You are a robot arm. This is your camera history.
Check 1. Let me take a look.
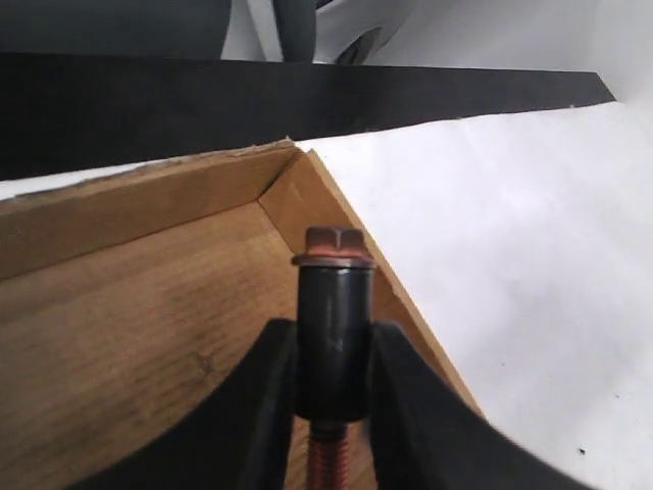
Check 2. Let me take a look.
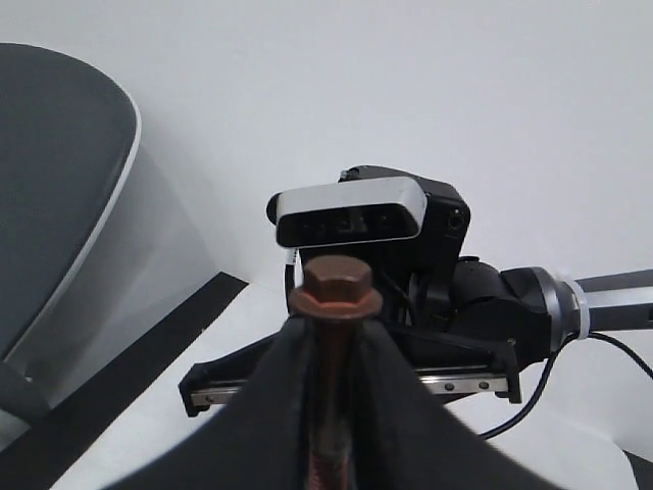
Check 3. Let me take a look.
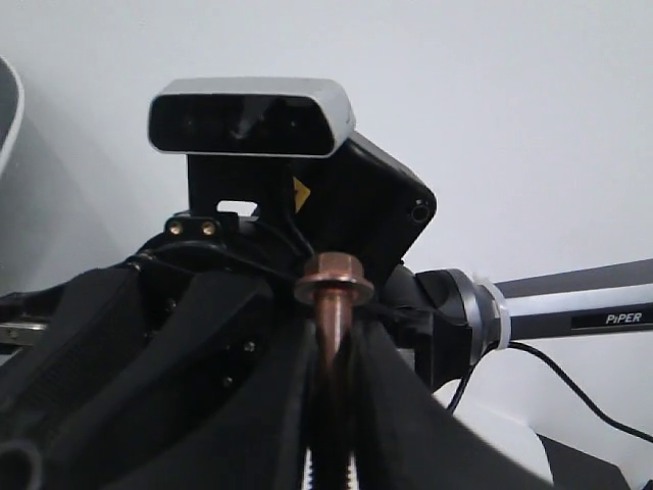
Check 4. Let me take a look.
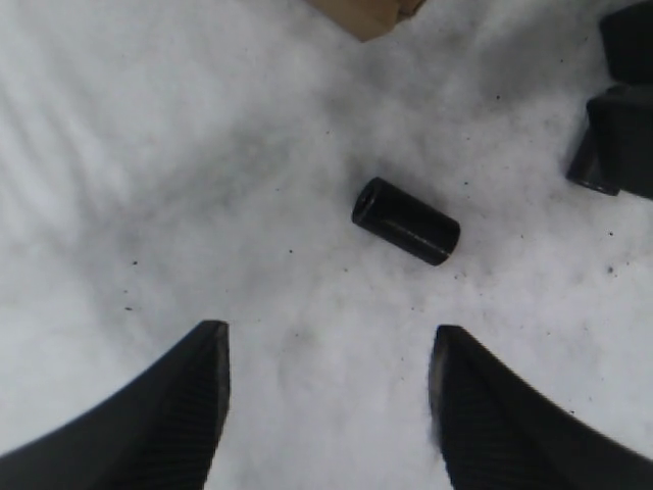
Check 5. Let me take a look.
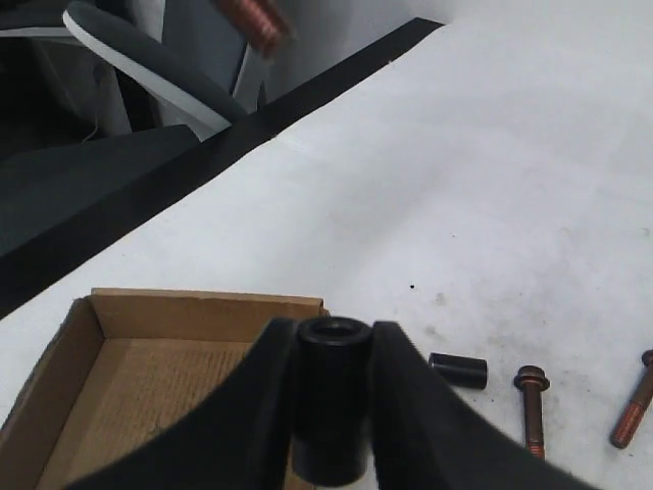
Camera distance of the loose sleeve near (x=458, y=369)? 30.1 cm
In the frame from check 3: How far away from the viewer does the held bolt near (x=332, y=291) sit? 11.2 cm
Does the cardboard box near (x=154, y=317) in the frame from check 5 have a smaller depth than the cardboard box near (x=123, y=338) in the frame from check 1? no
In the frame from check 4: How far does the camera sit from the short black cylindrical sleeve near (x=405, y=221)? 16.1 cm
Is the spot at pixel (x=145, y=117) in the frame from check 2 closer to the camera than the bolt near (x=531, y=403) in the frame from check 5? no
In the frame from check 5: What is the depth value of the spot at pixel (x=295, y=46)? 89.7 cm
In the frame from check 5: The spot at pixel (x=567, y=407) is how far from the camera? 29.3 cm
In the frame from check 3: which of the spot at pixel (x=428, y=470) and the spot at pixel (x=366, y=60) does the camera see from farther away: the spot at pixel (x=366, y=60)
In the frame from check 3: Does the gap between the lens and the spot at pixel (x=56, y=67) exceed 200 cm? no
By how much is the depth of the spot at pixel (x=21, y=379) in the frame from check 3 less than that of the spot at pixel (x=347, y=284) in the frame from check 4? 7.6 cm
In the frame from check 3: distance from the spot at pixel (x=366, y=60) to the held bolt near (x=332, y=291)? 49.2 cm
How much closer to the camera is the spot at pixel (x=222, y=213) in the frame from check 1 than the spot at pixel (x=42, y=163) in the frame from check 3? 45.2 cm
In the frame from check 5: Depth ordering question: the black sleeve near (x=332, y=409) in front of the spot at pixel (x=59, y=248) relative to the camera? yes
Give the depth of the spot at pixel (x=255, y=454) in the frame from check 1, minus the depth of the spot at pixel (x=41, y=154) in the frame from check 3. -60.2 cm
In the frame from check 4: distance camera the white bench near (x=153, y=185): 16.3 cm
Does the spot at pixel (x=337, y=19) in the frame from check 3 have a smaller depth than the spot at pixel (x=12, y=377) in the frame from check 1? no
